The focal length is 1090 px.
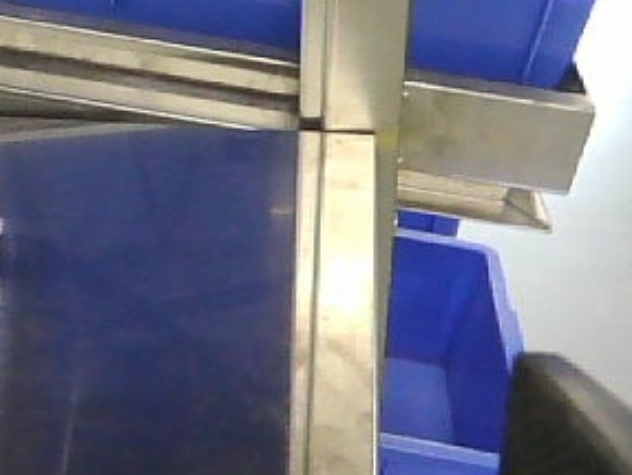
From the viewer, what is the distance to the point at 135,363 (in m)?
0.514

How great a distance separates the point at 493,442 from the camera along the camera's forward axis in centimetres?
126.0

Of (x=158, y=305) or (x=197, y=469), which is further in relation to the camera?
(x=158, y=305)

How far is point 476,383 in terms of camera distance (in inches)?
53.37

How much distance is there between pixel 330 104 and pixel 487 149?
135mm

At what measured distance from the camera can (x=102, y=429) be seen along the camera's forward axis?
477 millimetres

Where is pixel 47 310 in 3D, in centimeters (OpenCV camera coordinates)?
(-13.3, 3.6, 54.2)

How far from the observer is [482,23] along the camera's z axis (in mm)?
763

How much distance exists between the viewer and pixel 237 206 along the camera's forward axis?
2.055ft

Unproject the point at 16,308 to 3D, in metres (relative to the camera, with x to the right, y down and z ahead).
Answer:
(-0.149, 0.035, 0.542)

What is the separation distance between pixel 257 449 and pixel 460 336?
38.52 inches

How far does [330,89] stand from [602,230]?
1.561 meters

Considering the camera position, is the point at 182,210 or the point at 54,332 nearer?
the point at 54,332

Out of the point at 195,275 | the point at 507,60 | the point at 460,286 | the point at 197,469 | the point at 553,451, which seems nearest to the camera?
the point at 553,451

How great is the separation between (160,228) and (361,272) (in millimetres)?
115

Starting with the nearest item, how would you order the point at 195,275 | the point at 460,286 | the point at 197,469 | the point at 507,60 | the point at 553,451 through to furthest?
the point at 553,451 → the point at 197,469 → the point at 195,275 → the point at 507,60 → the point at 460,286

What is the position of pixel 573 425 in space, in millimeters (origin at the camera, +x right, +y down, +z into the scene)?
(23, 17, 103)

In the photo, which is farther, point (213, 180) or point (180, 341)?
point (213, 180)

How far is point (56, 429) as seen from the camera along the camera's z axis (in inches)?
18.70

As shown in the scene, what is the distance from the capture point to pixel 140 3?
29.86 inches

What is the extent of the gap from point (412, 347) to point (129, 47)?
83.7cm

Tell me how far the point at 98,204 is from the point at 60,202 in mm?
22

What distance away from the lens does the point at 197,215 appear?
2.031 ft
